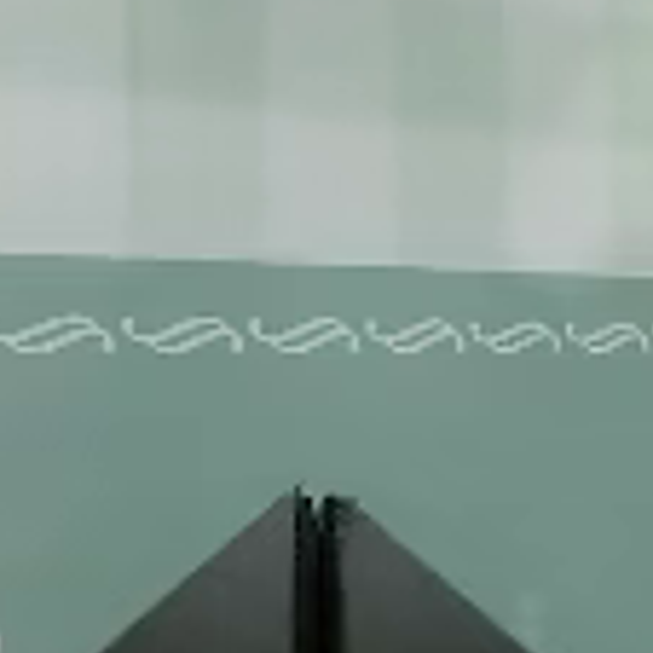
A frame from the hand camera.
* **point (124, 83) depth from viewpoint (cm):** 34
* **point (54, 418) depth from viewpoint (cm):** 32
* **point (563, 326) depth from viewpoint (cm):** 40
